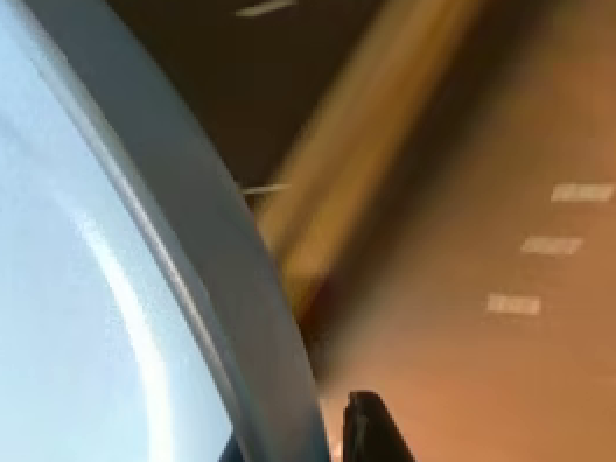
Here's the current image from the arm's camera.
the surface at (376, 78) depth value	0.227 m
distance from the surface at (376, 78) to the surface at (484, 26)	0.037 m
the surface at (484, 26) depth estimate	0.229 m
